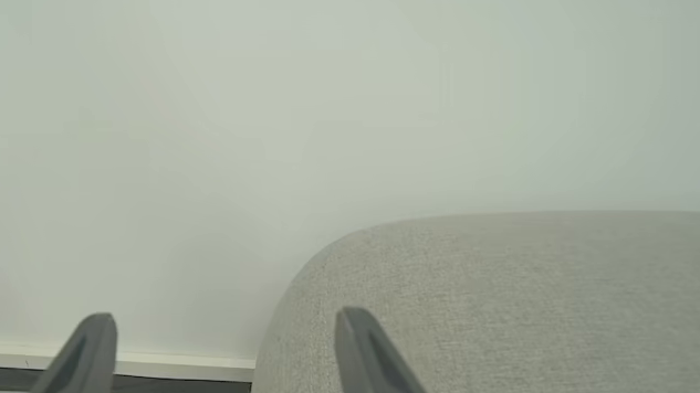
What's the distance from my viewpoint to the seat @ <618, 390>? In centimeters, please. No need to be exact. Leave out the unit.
21

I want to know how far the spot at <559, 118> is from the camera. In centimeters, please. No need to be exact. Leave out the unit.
50

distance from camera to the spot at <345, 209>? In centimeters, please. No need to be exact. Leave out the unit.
52

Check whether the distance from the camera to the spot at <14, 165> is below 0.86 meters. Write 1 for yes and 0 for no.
1

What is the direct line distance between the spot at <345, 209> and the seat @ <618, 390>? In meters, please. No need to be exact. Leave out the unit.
0.33

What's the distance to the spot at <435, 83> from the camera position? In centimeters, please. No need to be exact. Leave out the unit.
47

